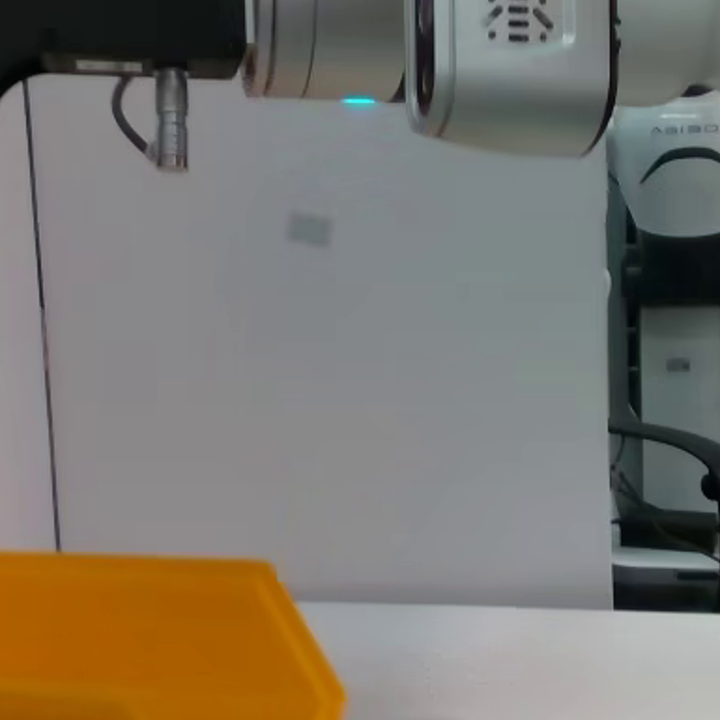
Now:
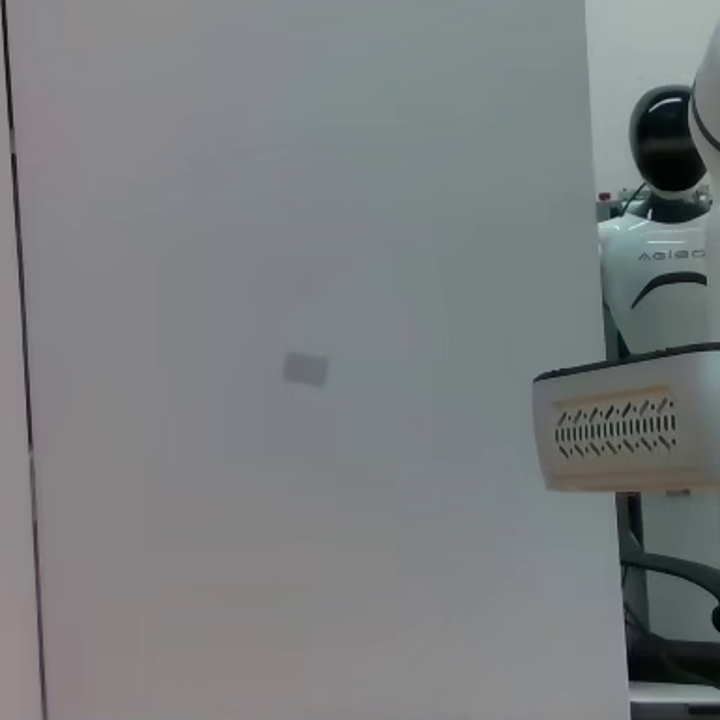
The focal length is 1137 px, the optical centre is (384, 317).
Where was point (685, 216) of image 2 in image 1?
[700, 90]
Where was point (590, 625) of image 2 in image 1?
[578, 482]
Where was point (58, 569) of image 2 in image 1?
[70, 418]
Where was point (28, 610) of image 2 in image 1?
[42, 455]
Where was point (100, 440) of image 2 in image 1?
[109, 296]
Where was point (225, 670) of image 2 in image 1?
[229, 516]
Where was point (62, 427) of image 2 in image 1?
[72, 282]
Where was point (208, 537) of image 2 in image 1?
[214, 391]
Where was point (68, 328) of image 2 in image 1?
[77, 185]
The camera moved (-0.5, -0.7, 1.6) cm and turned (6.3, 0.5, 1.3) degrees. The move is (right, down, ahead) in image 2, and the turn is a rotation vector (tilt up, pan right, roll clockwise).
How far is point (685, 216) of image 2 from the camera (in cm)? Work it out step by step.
Same point in image 1: (700, 90)
Lens distortion: small
With the camera's turn undone = (700, 90) rotated by (-6.3, -0.5, -1.3) degrees = (681, 211)
Parallax in y = 211 - 216 = -5 px, too small to triangulate
Depth ~ 214.9 cm
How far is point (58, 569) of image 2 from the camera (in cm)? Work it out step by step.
Same point in image 1: (70, 418)
Lens distortion: small
With the camera's turn undone = (70, 418) rotated by (-6.3, -0.5, -1.3) degrees = (58, 554)
Parallax in y = 554 - 569 = -15 px
Pixels from centre = 554 - 317 = 237 px
Depth = (focal length * move down - pixels from centre * move ahead) / parallax = (1137 * (-0.7) - 237 * 1.6) / (-15) = (-795.9 - 379.2) / (-15) = -1175.1 / (-15) = 78.3 cm
